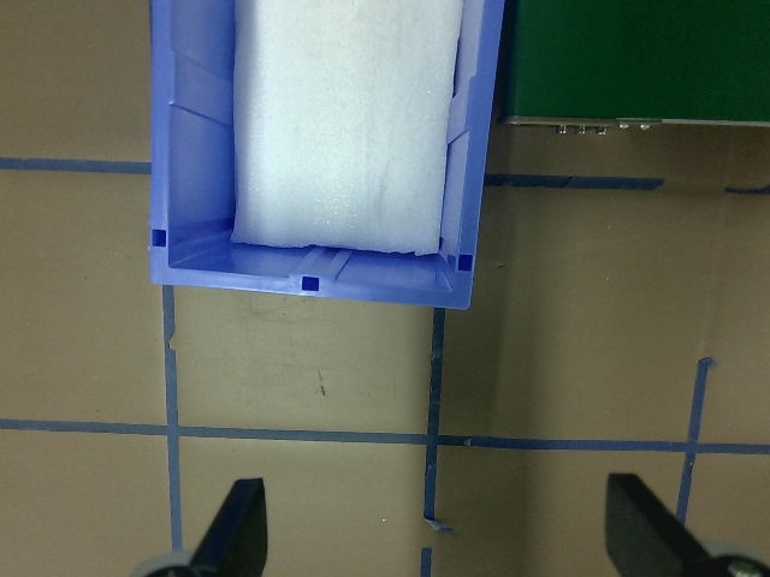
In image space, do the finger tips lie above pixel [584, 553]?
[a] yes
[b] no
[a] yes
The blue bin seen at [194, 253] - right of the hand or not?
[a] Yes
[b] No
[b] No
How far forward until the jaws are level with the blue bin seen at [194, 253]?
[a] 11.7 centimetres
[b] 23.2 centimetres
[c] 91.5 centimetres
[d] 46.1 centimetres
[b] 23.2 centimetres
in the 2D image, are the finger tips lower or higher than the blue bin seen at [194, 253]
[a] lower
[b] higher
[a] lower
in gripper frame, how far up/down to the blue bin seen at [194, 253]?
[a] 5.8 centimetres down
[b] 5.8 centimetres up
[b] 5.8 centimetres up
